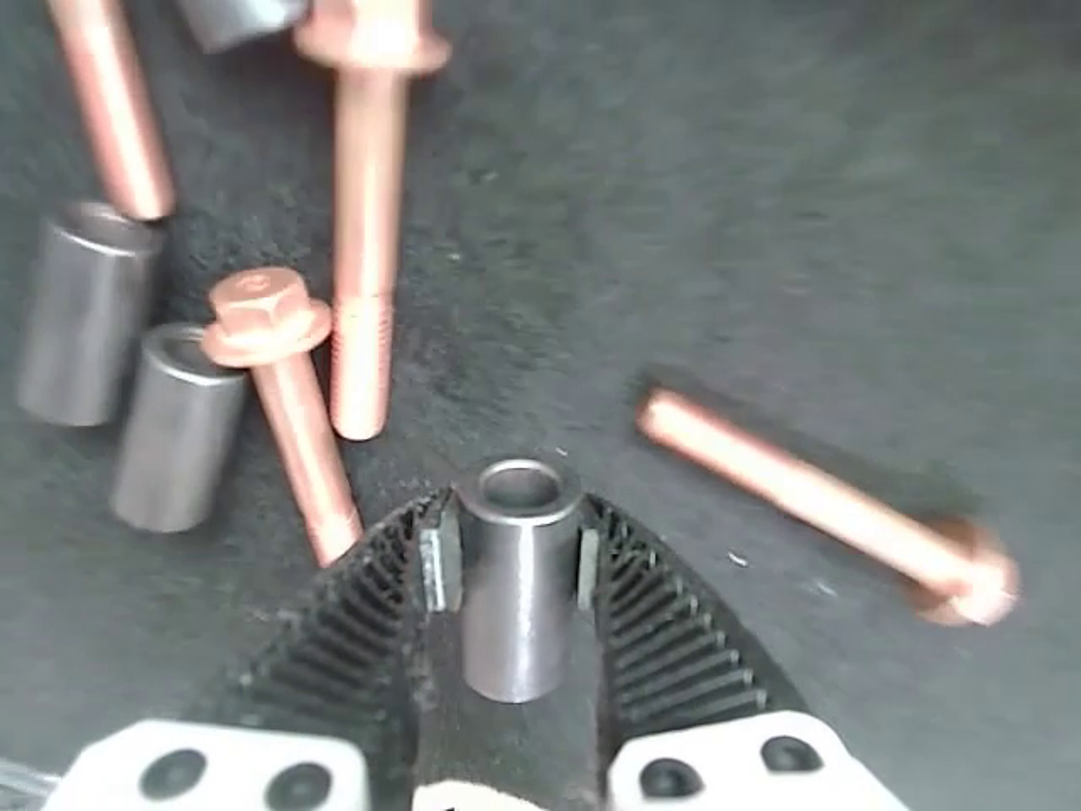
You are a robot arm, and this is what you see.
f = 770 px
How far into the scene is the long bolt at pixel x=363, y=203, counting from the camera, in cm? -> ~12.4 centimetres
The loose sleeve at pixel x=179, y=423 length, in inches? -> ~1.6 inches
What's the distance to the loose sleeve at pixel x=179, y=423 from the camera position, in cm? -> ~13.7 centimetres
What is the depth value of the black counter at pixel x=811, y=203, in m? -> ~0.134 metres
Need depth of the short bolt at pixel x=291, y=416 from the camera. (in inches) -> ~5.6 inches
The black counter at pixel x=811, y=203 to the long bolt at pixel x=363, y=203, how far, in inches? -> ~3.0 inches
